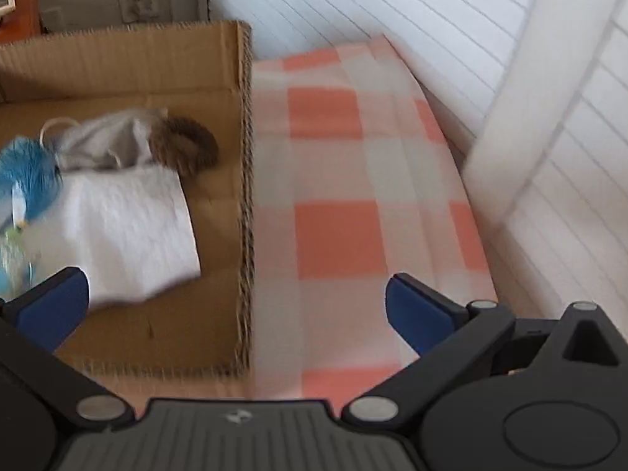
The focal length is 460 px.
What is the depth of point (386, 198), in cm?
30.4
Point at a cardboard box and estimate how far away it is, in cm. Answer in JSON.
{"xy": [0, 93], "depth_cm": 35.5}
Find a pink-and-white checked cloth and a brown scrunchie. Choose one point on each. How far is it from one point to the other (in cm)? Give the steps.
Pink-and-white checked cloth: pixel (359, 193), depth ≈ 30.8 cm
Brown scrunchie: pixel (183, 143), depth ≈ 29.3 cm
Offset in the image plane ≈ 12.1 cm
Depth offset = 30.8 − 29.3 = 1.5 cm
Straight-line distance = √(offset in the image plane² + depth offset²) = √(12.1² + 1.5²) = 12.2 cm
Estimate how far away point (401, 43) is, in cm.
41.5
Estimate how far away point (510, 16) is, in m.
0.28
